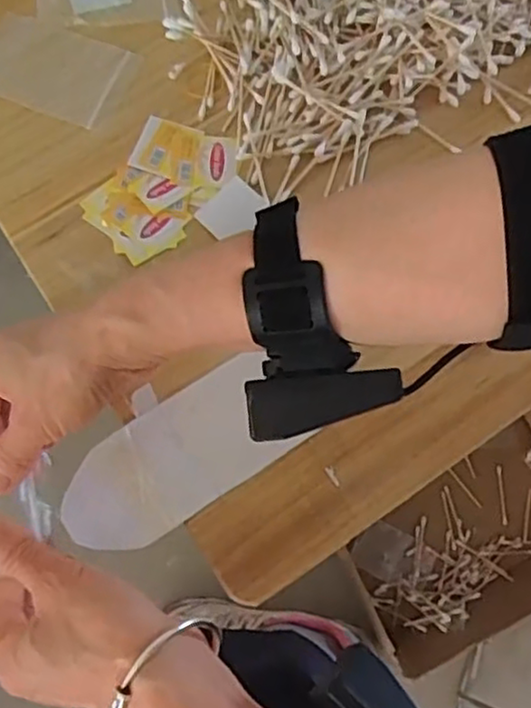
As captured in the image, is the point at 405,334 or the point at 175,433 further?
the point at 175,433

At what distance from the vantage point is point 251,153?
458 mm

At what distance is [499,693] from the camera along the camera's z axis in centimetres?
81.2

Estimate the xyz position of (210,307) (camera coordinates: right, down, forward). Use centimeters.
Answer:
(-2.5, -2.1, 31.2)

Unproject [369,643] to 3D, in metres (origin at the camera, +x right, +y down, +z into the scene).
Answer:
(0.119, 0.332, 0.821)

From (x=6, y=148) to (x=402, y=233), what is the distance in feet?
0.991

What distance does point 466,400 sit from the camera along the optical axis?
0.422 metres

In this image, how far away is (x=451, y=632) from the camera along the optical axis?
0.805 meters

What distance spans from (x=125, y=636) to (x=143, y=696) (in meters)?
0.026

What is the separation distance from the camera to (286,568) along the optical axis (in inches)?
15.39

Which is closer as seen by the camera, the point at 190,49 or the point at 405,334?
the point at 405,334

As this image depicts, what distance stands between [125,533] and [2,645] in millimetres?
83

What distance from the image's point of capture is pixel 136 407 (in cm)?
41.0

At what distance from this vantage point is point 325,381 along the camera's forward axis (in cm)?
32.2

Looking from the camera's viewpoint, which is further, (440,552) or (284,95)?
(440,552)

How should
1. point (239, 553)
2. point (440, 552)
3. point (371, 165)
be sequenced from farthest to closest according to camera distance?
1. point (440, 552)
2. point (371, 165)
3. point (239, 553)

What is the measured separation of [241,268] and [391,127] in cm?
21.7

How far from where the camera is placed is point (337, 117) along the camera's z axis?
46.0 cm

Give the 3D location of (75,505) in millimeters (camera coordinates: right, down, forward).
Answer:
(-106, 85, 389)

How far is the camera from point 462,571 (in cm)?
86.1

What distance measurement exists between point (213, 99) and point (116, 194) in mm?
96

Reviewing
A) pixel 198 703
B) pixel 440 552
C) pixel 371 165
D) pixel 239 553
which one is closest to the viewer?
pixel 198 703

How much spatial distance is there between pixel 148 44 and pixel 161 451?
28.4 cm
